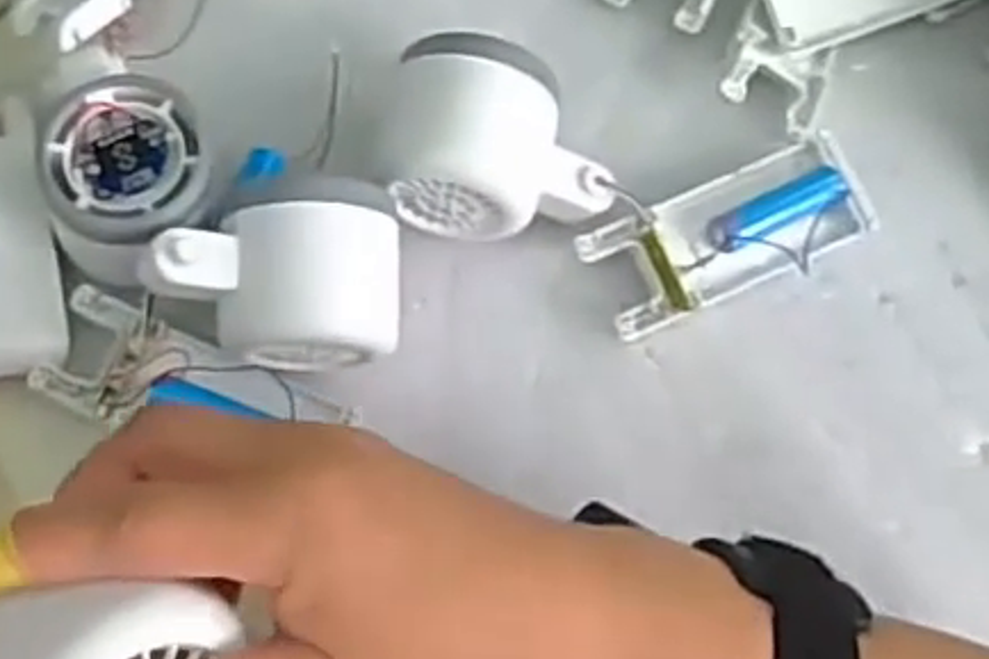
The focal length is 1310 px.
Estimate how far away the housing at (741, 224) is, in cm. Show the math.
Edges: (582, 262), (840, 153)
Physical size ≈ 10.0 cm
Size in pixels = √((840 - 582)² + (262 - 153)²) = 280 px
Depth = focal length · physical size / size in pixels = 1310 · 10.0 / 280 = 46.8 cm
